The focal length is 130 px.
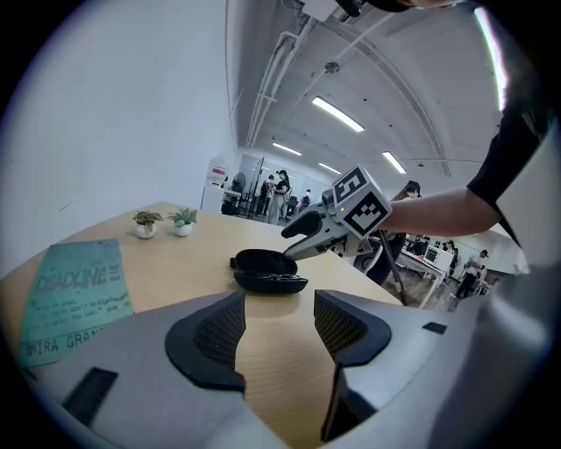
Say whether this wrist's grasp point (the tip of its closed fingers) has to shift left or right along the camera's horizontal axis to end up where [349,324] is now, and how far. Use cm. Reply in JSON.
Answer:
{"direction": "right", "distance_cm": 3.5}

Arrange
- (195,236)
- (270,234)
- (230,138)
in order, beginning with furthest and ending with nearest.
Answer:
(230,138) > (270,234) > (195,236)

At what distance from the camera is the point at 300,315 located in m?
0.224

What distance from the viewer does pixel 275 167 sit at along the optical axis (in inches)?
195.89

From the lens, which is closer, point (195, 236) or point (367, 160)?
point (195, 236)

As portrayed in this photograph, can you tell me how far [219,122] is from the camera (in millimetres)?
1516

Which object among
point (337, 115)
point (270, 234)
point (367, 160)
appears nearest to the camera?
point (270, 234)

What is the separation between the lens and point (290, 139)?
475.8 cm

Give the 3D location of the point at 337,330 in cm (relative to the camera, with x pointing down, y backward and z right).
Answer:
(7.4, -7.4, 4.0)

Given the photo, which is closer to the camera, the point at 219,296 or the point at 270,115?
the point at 219,296

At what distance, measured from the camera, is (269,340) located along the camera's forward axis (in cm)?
15.8

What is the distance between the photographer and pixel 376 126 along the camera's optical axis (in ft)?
8.750

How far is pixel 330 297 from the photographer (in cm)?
9.3

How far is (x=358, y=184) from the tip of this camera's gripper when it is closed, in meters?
0.153

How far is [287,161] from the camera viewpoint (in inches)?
196.66

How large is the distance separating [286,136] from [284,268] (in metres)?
5.627

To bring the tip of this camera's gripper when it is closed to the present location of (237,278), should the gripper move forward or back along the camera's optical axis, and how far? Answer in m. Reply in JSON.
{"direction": "forward", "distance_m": 0.127}

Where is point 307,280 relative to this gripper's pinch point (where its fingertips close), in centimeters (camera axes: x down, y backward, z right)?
(7.2, -17.1, 5.1)

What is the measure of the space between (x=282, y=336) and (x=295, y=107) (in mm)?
4704

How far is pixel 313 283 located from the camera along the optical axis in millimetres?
347

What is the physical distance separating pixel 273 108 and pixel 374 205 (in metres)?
4.882

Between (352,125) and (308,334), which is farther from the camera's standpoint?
(352,125)

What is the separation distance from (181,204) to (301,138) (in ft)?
16.964

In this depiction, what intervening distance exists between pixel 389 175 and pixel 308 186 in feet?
11.651

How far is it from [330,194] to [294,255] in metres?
0.125

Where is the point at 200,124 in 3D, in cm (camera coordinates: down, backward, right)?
(-94.7, -95.1, -75.7)

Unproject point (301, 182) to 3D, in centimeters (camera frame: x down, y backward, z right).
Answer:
(-167.7, -512.8, 85.0)
